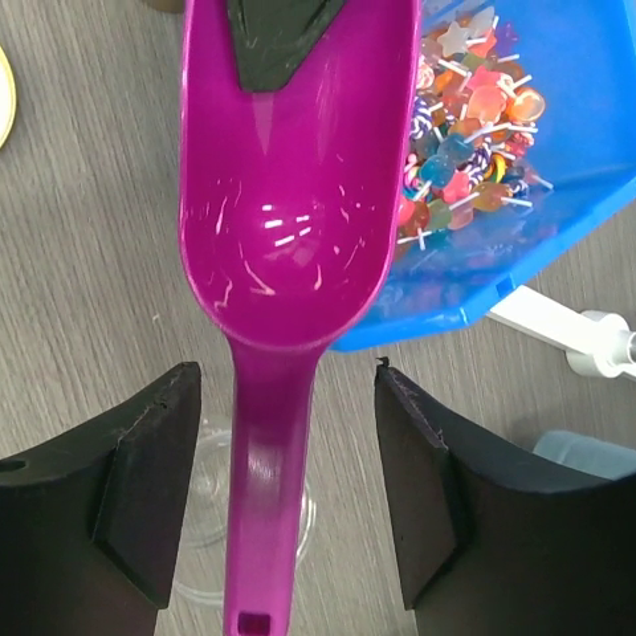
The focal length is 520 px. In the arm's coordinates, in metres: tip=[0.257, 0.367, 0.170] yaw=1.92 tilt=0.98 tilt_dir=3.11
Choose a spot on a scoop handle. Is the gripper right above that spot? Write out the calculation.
Scoop handle: at (274, 380)
Spot straight below the gripper: (286, 380)
Gap right in the picture ≈ -0.006 m
Gap up in the picture ≈ 0.000 m
Picture right, in the arm's axes = (cos(yaw), sin(yaw)) = (cos(1.92), sin(1.92)) = (-0.342, 0.940)
Picture up, in the arm's axes = (-sin(yaw), cos(yaw)) = (-0.940, -0.342)
Move = gap right × picture right + gap up × picture up = -0.006 × (-0.342, 0.940) + 0.000 × (-0.940, -0.342) = (0.002, -0.006) m
Goal = tip + move = (0.257, 0.367) + (0.002, -0.006) = (0.259, 0.361) m
Distance to move = √(0.002² + (-0.006)²) = 0.006 m
Lined up (within 0.02 m)? 0.006 < 0.02, so yes
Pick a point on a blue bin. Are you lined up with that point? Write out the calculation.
Blue bin: at (602, 151)
Spot straight below the gripper: (286, 380)
Gap right in the picture ≈ 0.267 m
Gap up in the picture ≈ 0.129 m
Picture right, in the arm's axes = (cos(yaw), sin(yaw)) = (cos(1.92), sin(1.92)) = (-0.342, 0.940)
Picture up, in the arm's axes = (-sin(yaw), cos(yaw)) = (-0.940, -0.342)
Move = gap right × picture right + gap up × picture up = 0.267 × (-0.342, 0.940) + 0.129 × (-0.940, -0.342) = (-0.213, 0.207) m
Goal = tip + move = (0.257, 0.367) + (-0.213, 0.207) = (0.044, 0.574) m
Distance to move = √((-0.213)² + 0.207²) = 0.297 m
Lined up (within 0.02 m)? 0.297 ≥ 0.02, so no
